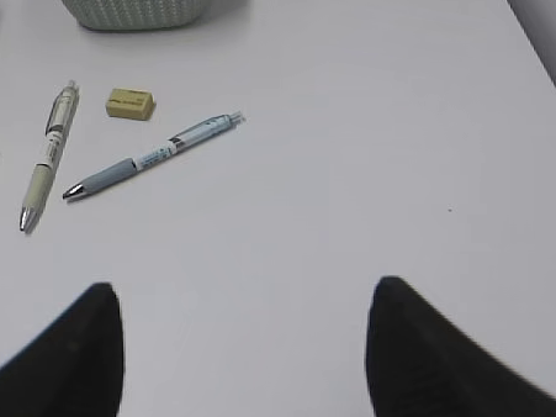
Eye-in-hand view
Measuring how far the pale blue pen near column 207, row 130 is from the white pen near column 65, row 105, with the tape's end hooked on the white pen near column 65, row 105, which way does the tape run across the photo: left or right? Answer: right
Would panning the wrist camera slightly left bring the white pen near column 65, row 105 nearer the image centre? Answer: yes
